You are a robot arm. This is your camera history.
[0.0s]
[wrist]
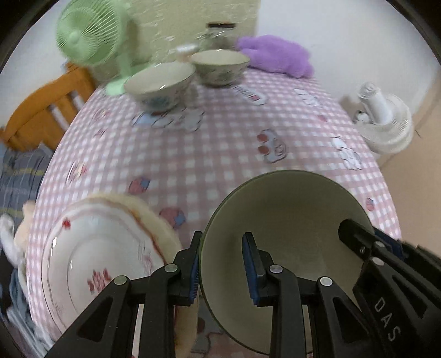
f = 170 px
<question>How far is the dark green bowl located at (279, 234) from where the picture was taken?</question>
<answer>~127 mm</answer>
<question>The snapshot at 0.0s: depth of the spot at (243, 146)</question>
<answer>~236 mm</answer>
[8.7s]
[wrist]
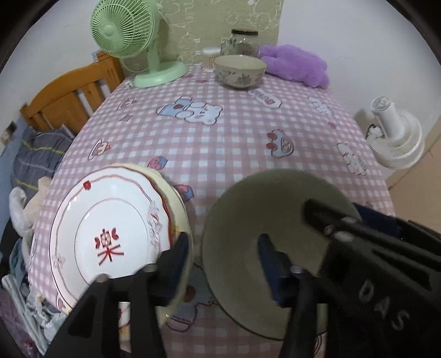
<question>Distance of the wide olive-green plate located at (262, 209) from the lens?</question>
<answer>~135 mm</answer>
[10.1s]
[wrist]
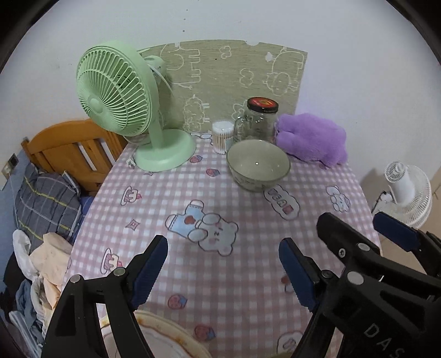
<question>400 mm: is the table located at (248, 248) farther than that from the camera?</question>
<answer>no</answer>
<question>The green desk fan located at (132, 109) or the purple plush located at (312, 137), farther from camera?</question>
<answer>the purple plush</answer>
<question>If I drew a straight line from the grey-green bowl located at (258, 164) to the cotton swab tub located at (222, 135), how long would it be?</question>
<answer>~111 mm</answer>
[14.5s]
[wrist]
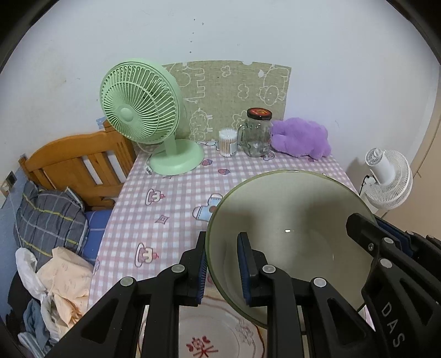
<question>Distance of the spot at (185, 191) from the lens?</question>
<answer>~420 mm</answer>
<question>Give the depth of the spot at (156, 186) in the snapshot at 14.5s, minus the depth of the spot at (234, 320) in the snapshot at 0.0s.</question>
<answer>354 mm</answer>
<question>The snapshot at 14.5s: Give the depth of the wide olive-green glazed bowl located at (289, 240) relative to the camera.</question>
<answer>~148 mm</answer>
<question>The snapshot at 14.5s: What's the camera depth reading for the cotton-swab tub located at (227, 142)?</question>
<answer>~473 mm</answer>
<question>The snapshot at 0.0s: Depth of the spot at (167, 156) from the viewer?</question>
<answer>~223 mm</answer>
